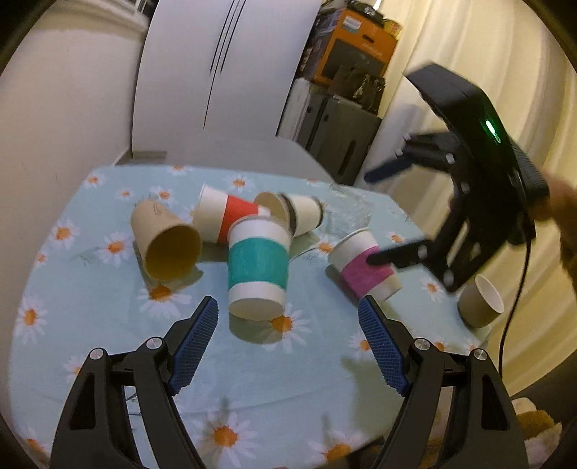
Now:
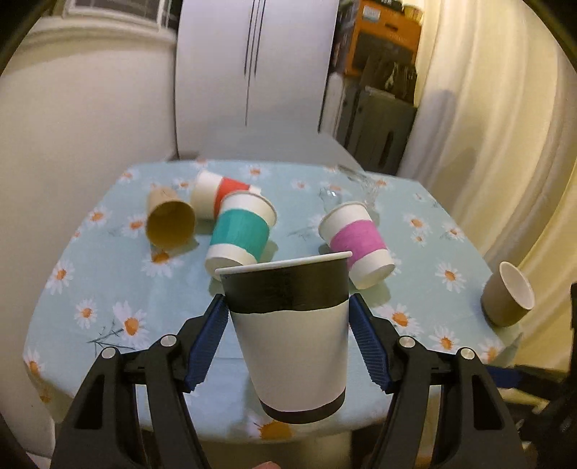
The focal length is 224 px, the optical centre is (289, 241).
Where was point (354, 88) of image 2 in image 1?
[321, 96]
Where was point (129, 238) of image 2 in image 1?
[111, 266]
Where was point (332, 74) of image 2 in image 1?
[298, 79]
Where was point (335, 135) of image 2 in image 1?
[295, 140]
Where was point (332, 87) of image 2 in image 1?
[296, 91]
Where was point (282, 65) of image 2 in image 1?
[250, 65]
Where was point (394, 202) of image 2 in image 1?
[374, 218]
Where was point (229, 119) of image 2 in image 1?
[187, 118]
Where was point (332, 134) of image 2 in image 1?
[292, 138]
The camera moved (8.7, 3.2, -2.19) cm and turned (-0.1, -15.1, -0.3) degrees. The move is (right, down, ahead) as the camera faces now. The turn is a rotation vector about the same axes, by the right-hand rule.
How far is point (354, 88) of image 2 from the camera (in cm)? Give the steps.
Same point in image 1: (321, 96)
Lens distortion: too large to triangulate
Estimated depth ≈ 94.7 cm
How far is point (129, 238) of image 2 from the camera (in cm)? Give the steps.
Same point in image 1: (111, 266)
Lens distortion: too large to triangulate
Estimated depth ≈ 26.7 cm
